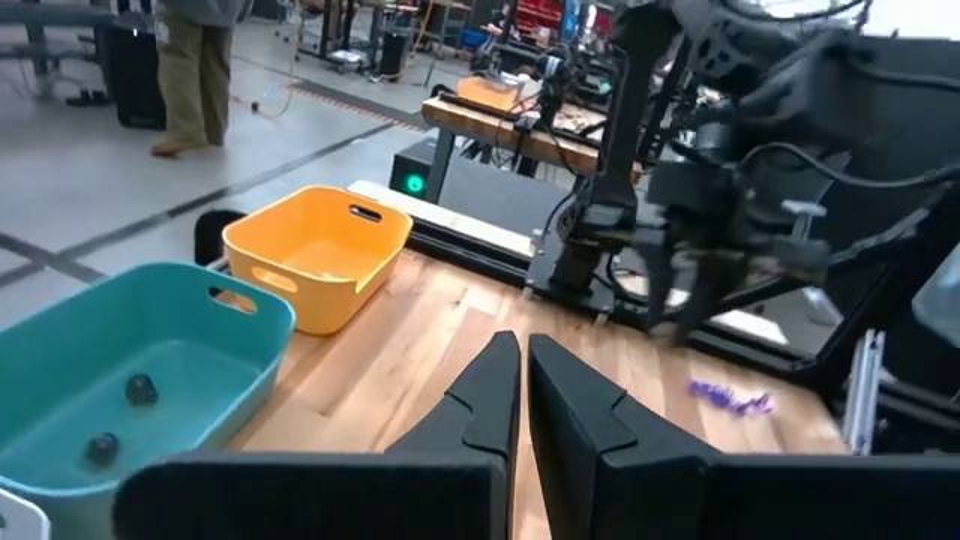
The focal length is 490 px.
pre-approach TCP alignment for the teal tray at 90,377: left by 314 mm, down by 146 mm
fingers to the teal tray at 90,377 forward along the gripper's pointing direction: 224 mm
